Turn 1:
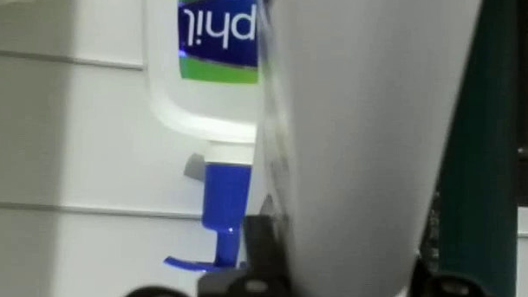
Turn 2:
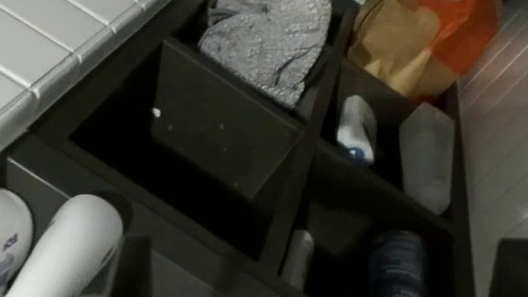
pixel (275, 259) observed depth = 52.6 centimeters
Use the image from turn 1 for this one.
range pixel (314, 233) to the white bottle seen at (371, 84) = 3.5 centimeters
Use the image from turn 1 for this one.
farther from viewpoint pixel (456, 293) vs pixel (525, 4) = pixel (525, 4)
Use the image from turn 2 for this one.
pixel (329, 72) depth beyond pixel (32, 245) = 43.6 centimeters
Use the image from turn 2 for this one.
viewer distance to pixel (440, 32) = 98.8 centimeters
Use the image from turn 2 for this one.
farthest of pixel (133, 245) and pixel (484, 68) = pixel (484, 68)
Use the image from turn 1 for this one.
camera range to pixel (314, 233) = 14.2 centimeters
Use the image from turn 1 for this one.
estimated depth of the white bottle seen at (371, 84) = 12.8 centimeters
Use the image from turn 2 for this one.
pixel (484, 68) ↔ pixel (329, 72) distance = 31.0 centimeters
